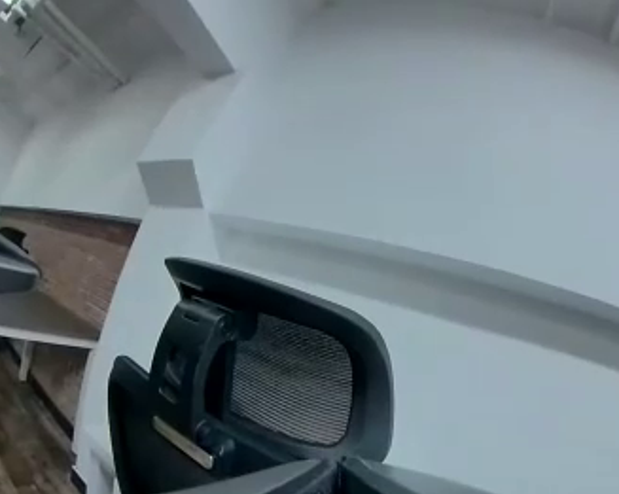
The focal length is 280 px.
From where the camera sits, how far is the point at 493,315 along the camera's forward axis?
0.846 metres

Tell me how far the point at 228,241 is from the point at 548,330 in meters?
1.369

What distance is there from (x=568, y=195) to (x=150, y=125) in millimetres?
2416

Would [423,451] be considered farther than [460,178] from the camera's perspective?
No

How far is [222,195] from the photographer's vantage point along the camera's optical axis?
4.252ft

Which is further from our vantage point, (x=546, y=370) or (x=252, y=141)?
(x=252, y=141)

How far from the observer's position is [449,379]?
81.0cm

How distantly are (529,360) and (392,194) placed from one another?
2.489 ft

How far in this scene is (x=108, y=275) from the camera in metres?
1.685

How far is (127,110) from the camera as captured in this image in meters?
2.272

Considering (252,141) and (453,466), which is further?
(252,141)

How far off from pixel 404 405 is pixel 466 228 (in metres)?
0.642

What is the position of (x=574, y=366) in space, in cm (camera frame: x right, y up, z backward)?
(90.4, -35.7, -67.1)

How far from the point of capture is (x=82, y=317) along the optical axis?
5.365ft

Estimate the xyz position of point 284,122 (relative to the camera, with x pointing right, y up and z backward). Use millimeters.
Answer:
(-121, 589, -1365)

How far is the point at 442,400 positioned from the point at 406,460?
24.7 centimetres

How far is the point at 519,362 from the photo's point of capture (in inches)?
29.55

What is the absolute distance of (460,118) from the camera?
1061 millimetres

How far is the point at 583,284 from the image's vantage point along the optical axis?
0.666 meters

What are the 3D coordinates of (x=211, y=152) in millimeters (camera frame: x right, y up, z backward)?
(-416, 409, -1229)

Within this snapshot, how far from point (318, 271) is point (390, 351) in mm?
419
